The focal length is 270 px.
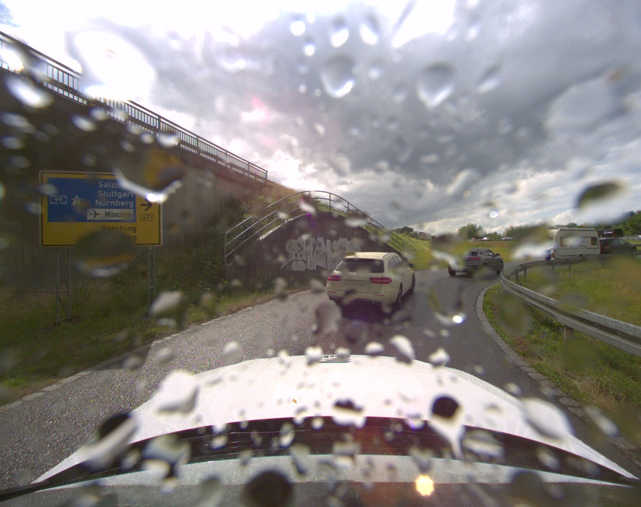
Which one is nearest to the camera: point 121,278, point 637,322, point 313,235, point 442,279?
point 637,322

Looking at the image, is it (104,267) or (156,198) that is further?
(104,267)

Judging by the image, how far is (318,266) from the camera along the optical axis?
15.0 meters

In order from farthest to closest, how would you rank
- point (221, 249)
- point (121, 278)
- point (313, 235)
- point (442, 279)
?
1. point (313, 235)
2. point (442, 279)
3. point (221, 249)
4. point (121, 278)

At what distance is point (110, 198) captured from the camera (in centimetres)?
668

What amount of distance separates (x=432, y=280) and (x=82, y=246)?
503 inches

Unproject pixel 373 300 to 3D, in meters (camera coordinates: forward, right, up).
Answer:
(6.22, 1.24, -1.07)

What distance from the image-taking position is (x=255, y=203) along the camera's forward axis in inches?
570

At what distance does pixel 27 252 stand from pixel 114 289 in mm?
11036

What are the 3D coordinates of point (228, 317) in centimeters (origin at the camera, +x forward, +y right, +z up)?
(647, -220, -150)

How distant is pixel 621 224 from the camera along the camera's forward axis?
67554 mm

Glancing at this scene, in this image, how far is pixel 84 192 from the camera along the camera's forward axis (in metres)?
6.60

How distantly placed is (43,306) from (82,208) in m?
3.66

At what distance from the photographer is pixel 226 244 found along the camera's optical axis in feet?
33.4

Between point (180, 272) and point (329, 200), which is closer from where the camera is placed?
point (180, 272)

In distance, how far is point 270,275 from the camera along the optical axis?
10.5 m

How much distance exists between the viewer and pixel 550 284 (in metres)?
10.1

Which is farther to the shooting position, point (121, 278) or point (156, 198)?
point (121, 278)

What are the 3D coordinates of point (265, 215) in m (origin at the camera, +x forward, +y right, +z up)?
(14.85, -3.00, 2.06)

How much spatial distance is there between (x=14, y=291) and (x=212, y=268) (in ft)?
31.6

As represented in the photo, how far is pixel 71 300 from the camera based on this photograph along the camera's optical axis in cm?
781

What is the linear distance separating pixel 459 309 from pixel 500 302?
4.01ft

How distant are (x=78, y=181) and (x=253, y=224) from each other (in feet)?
20.3
